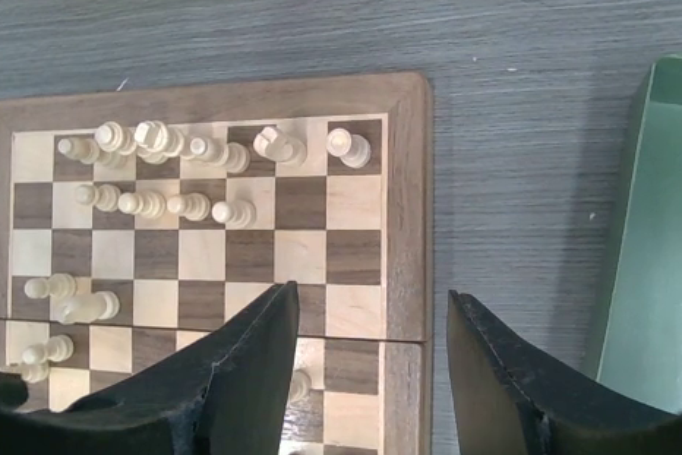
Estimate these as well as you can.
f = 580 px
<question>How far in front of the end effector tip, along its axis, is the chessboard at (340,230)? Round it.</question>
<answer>I'd say 12 cm.</answer>
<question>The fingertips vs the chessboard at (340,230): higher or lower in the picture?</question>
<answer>The fingertips are lower in the picture.</answer>
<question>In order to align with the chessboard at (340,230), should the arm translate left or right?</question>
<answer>Left, as far as I can tell.</answer>
